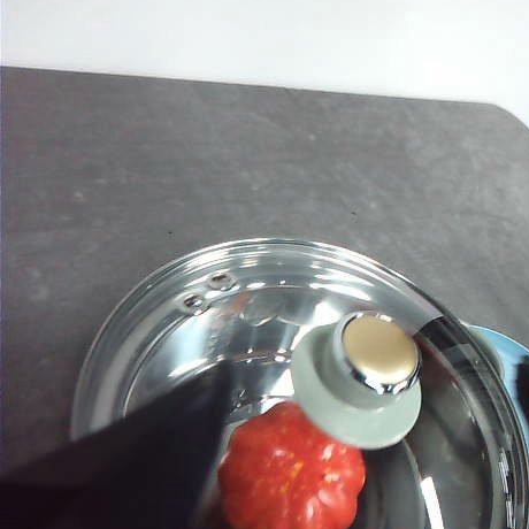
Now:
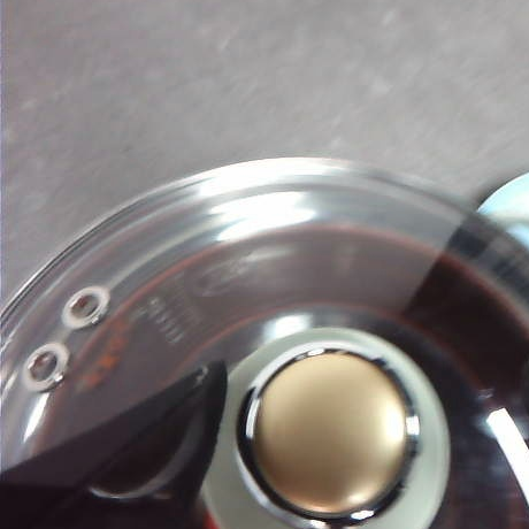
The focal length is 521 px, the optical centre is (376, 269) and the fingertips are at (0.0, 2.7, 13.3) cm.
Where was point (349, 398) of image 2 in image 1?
[390, 338]
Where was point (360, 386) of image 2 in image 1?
[395, 335]
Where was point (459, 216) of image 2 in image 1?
[437, 312]
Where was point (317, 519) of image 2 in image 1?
[373, 382]
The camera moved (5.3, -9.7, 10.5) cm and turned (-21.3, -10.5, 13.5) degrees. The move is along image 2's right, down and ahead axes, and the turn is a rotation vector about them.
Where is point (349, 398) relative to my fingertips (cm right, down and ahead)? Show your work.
Match in image 1: (390, 338)
Lens distortion: small
Corrected for the turn = (390, 338) rotated by (21.3, 10.5, -13.5) degrees = (482, 125)
Shift in y = 125 - 398 = -273 px
Pixels from centre = 125 - 269 = -144 px
Depth = (focal length * move down - pixels from centre * move ahead) / shift = (521 * (-9.7) - (-144) * 10.5) / (-273) = (-5053.7 - (-1512)) / (-273) = -3541.7 / (-273) = 13.0 cm
Right of the camera = (x - centre x) * depth / focal length = (349 - 376) * 13.0 / 521 = -0.7 cm
Down from the camera = (y - centre y) * depth / focal length = (398 - 269) * 13.0 / 521 = 3.2 cm
Offset = (right, down, depth) - fingertips = (-0.7, 3.2, 13.0) - (0.0, 2.7, 13.3) = (-0.7, 0.5, -0.3) cm
Between the fingers? yes
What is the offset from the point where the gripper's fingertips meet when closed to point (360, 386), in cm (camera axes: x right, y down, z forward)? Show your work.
Match in image 1: (395, 335)
Lens distortion: small
Corrected for the turn = (395, 335) rotated by (21.3, 10.5, -13.5) degrees = (486, 120)
Shift in y = 120 - 386 = -266 px
Pixels from centre = 120 - 269 = -149 px
Depth = (focal length * move down - pixels from centre * move ahead) / shift = (521 * (-9.7) - (-149) * 10.5) / (-266) = (-5053.7 - (-1564.5)) / (-266) = -3489.2 / (-266) = 13.1 cm
Right of the camera = (x - centre x) * depth / focal length = (360 - 376) * 13.1 / 521 = -0.4 cm
Down from the camera = (y - centre y) * depth / focal length = (386 - 269) * 13.1 / 521 = 2.9 cm
Offset = (right, down, depth) - fingertips = (-0.4, 2.9, 13.1) - (0.0, 2.7, 13.3) = (-0.4, 0.2, -0.2) cm
Between the fingers? yes
